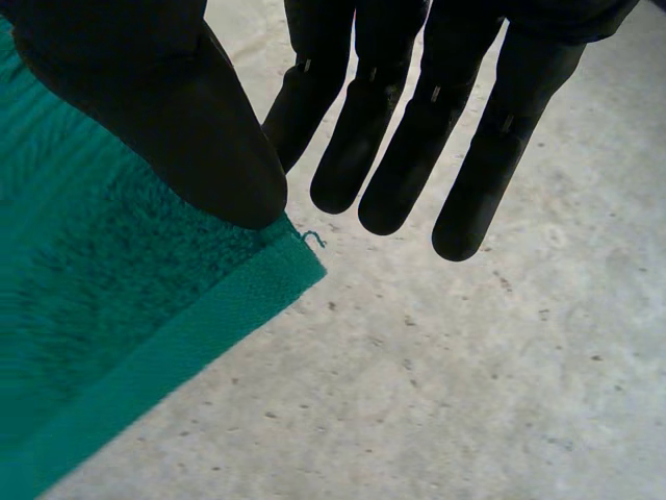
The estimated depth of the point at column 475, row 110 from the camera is 0.729 m.
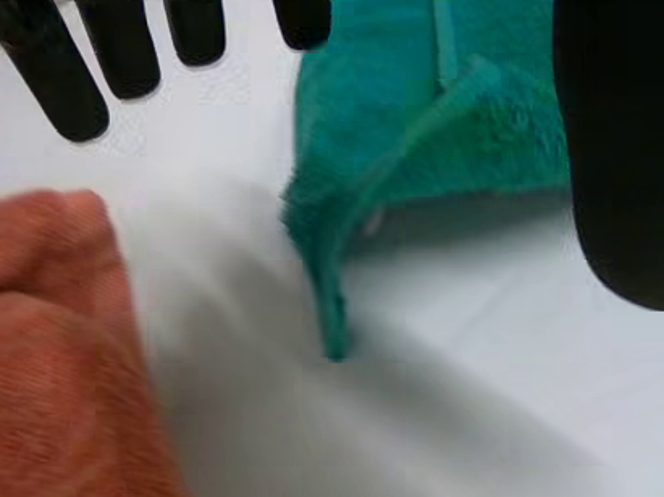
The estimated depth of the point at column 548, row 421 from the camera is 0.171 m.
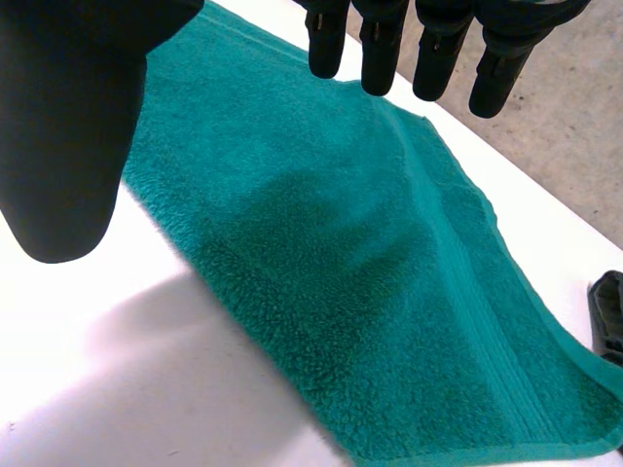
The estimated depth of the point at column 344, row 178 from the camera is 0.273 m.
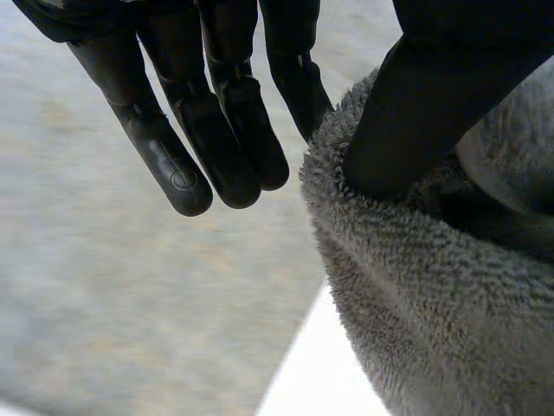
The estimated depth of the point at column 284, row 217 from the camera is 0.480 m.
